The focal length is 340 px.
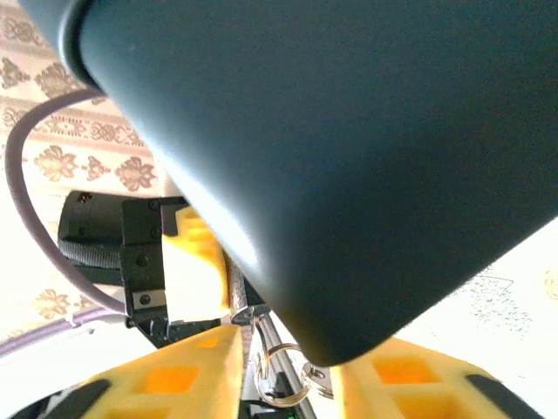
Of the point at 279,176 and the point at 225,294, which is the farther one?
the point at 225,294

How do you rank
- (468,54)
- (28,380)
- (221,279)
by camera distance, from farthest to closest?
(28,380)
(221,279)
(468,54)

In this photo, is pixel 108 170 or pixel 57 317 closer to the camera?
pixel 108 170

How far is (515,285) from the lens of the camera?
0.223 m

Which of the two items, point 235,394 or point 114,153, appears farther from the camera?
point 114,153

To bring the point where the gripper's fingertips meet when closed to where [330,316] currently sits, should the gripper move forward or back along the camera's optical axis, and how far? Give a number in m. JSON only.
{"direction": "back", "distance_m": 0.046}

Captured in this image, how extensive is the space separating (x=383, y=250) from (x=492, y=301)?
242 millimetres

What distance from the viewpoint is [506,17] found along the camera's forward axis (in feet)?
0.141

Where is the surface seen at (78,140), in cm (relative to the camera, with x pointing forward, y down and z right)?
(61.6, -12.4, -37.0)

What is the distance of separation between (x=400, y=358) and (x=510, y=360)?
0.679 ft

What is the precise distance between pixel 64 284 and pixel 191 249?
0.690 metres

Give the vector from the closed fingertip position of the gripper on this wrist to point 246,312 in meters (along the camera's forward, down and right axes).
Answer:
(0.029, 0.001, -0.014)

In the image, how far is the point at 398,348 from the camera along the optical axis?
0.242ft

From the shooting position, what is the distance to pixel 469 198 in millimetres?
46

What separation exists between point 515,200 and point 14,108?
74.4cm

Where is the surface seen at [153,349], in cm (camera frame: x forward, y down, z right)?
(29.1, 12.1, -11.1)

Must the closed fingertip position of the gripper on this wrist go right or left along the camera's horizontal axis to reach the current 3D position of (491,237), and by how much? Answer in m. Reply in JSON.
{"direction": "right", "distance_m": 0.027}

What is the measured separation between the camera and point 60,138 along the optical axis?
0.607 m

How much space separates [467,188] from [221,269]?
0.093 meters

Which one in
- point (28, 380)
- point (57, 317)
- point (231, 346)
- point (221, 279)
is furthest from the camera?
point (57, 317)

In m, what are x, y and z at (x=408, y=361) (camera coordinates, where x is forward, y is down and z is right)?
(0.071, 0.032, 0.027)

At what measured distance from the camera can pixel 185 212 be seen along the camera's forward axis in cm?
15.9

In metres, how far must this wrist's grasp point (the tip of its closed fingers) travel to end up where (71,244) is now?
0.200

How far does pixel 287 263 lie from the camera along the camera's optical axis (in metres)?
0.046

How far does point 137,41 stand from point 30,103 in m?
0.695

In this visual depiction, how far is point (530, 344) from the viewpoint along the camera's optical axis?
211mm

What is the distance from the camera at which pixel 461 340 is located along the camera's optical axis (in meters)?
0.259
